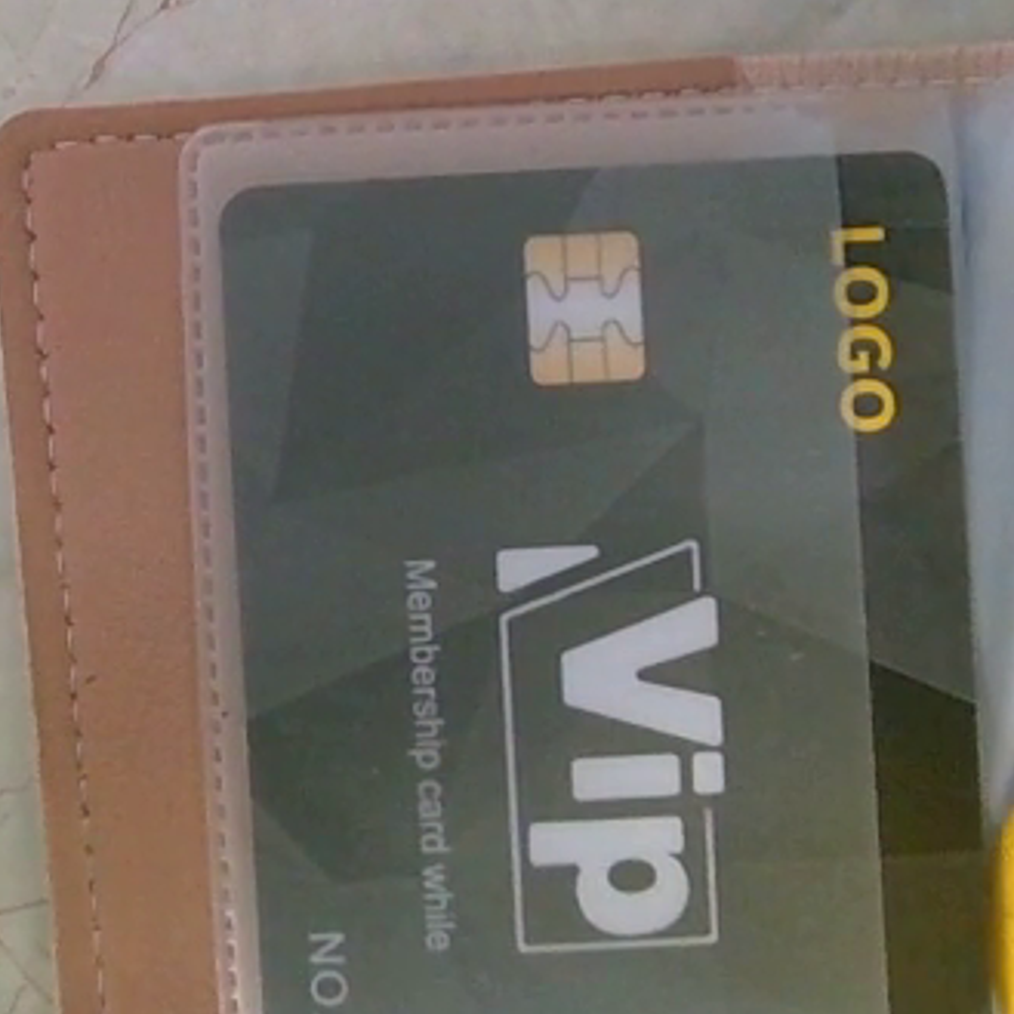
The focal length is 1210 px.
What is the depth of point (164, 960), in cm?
9.7
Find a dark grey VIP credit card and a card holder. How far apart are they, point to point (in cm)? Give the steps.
Dark grey VIP credit card: at (614, 849), depth ~ 8.9 cm
Card holder: at (81, 177), depth ~ 10.0 cm
Offset across the image ~ 6.7 cm
Depth offset = 10.0 - 8.9 = 1.1 cm
Straight-line distance = sqrt(offset across the image**2 + depth offset**2) = sqrt(6.7**2 + 1.1**2) = 6.8 cm
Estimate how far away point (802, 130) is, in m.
0.091
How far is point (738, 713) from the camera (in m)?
0.089
